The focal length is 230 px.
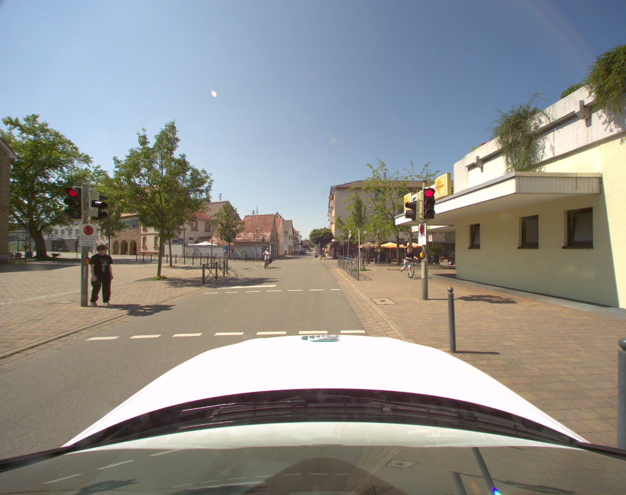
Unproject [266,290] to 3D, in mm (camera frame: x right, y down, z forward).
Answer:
(-1867, 1595, 8623)

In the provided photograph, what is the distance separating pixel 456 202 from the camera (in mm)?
7629

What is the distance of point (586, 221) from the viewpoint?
237 inches

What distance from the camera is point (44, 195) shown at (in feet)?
87.1

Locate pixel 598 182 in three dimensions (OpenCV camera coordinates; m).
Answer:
(6.74, -1.50, 5.61)

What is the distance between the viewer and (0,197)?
20848 mm

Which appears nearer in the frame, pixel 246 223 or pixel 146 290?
pixel 146 290

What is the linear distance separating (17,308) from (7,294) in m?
2.84

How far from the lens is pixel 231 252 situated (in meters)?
34.7

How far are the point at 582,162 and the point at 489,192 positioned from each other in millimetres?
2247

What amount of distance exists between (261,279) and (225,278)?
7.67 feet

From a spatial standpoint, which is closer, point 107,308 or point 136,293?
point 107,308

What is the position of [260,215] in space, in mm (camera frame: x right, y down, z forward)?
(-10065, -5342, 41720)

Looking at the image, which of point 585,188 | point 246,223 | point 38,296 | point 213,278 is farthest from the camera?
point 246,223

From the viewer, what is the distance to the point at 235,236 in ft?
109

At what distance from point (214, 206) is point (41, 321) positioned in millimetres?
48008

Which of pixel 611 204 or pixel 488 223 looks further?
pixel 488 223

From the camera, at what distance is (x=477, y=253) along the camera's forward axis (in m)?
9.49

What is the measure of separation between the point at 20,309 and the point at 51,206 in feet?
128

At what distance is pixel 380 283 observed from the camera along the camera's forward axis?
31.3 ft

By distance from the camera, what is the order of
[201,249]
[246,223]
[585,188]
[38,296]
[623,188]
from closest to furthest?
[623,188] → [585,188] → [38,296] → [201,249] → [246,223]

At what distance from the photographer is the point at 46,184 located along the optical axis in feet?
86.7

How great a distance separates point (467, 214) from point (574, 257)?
3781 mm
